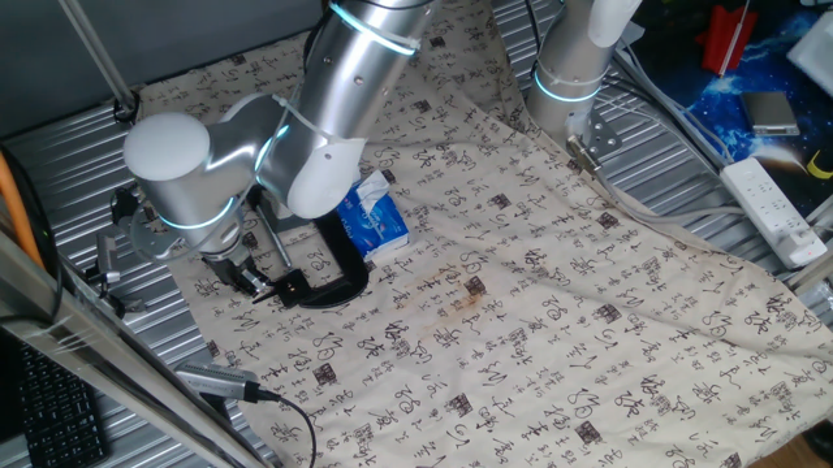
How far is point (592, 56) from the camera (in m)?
1.003
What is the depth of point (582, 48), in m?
0.990
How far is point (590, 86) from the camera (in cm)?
107.3
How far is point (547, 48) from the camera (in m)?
1.047
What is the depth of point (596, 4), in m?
0.897
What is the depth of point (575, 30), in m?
0.970
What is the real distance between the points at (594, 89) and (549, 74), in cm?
8.9
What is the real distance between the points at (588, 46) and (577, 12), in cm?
6.5
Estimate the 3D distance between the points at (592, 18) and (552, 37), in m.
0.108
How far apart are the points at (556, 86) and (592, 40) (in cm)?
12.3
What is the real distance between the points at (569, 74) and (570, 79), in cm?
1.2
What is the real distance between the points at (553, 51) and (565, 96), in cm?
9.5
